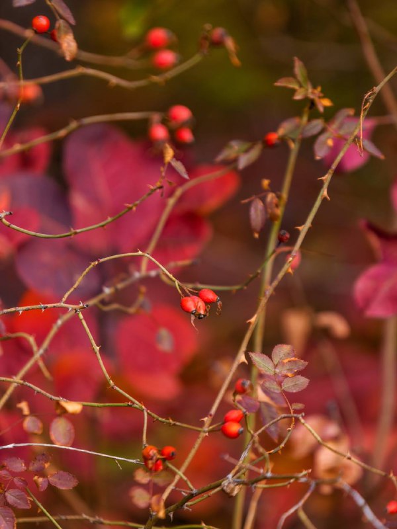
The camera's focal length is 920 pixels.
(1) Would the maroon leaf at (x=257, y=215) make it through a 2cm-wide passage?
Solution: yes
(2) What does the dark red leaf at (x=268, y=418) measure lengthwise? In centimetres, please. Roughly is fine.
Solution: 2cm
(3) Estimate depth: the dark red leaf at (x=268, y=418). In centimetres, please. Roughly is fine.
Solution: 50cm
